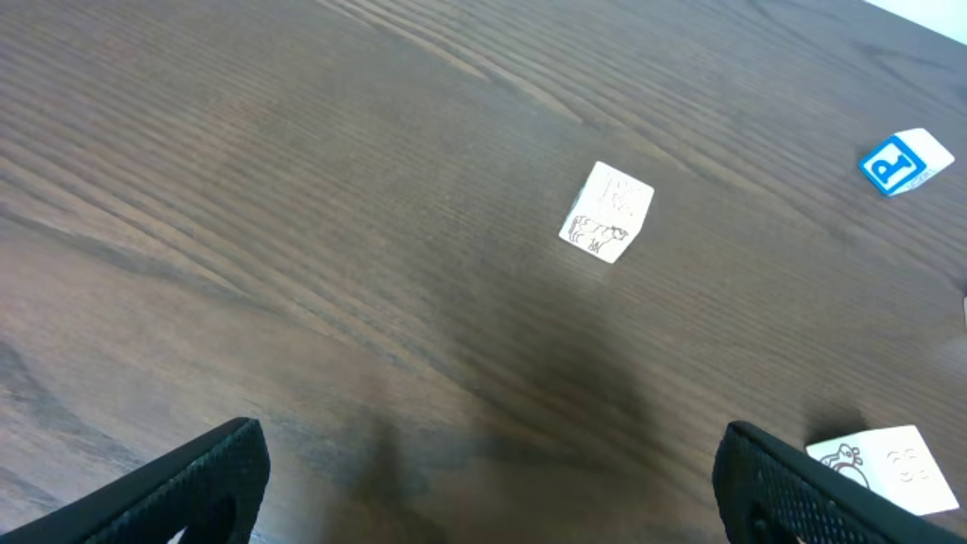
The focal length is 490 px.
In this wrist-camera shot, is the white block at x=606, y=218 to the right or the left of the blue-lettered block at x=908, y=159?
left

Is the white block at x=606, y=218 too wide to grasp if the fingers open to 13 mm? Reply YES or NO.
YES

